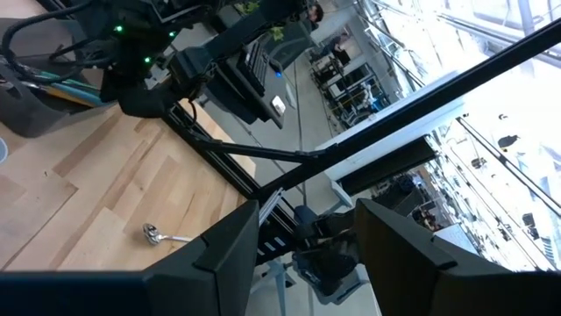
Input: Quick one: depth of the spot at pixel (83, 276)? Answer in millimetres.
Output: Roughly 35 millimetres from the viewpoint.
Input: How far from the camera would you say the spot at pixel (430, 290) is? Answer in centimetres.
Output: It's about 6 centimetres away.
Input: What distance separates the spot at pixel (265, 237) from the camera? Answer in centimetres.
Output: Roughly 89 centimetres.
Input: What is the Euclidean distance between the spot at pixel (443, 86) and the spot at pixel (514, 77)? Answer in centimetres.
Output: I'd say 457 centimetres.
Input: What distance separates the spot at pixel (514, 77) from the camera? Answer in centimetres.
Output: Looks like 400 centimetres.
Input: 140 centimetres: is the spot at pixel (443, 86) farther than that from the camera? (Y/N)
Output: N
